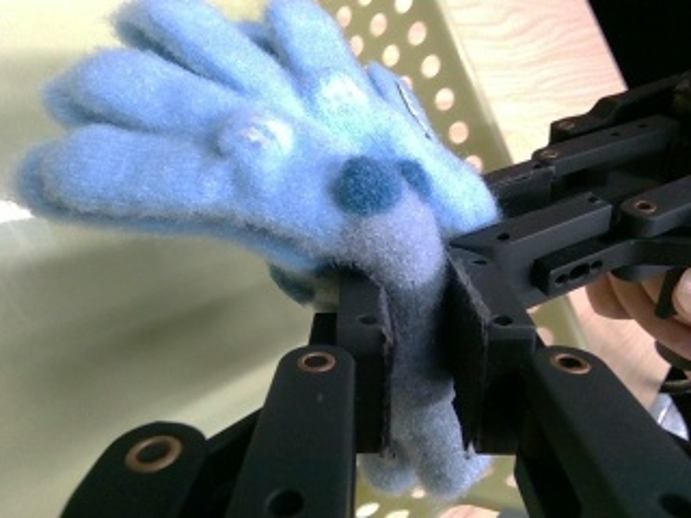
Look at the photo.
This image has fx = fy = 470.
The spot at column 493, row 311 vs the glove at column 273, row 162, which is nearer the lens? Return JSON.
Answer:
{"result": "spot at column 493, row 311"}
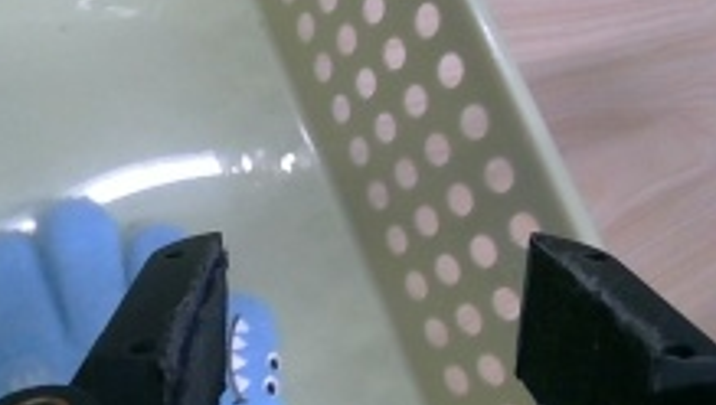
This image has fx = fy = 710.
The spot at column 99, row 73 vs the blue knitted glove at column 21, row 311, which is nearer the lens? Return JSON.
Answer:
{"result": "blue knitted glove at column 21, row 311"}
